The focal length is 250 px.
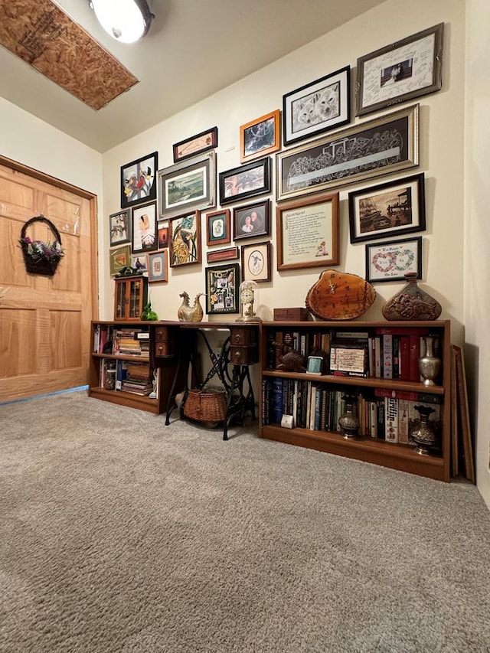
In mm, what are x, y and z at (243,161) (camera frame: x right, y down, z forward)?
(-16, -1391, 2137)

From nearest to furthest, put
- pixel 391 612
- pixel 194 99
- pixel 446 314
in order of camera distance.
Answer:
pixel 391 612
pixel 446 314
pixel 194 99

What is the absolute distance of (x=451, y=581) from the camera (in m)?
0.72

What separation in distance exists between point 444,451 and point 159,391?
185 cm

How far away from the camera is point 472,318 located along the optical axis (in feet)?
4.25

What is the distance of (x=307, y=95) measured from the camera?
1.88 meters

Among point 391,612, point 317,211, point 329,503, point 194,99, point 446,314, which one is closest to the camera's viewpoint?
point 391,612

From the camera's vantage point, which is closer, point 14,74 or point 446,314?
point 446,314

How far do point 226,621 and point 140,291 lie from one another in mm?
2440

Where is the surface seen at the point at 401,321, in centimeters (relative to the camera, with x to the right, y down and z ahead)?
(84, -3, 136)

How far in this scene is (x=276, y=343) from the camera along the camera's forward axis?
1.72 m

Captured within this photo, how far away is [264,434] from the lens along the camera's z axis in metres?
1.65

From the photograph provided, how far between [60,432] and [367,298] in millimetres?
2189

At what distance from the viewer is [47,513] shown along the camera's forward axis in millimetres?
966

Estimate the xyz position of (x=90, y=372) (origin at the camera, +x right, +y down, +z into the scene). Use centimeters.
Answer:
(-155, 46, 255)

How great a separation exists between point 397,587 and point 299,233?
73.6 inches

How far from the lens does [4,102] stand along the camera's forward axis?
7.62ft

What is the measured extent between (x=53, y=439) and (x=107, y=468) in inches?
24.3

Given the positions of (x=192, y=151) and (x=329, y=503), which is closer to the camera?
(x=329, y=503)

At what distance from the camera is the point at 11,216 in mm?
2408

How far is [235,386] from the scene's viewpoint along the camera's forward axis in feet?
5.98

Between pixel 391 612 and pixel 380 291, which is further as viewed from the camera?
pixel 380 291

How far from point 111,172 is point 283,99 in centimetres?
212
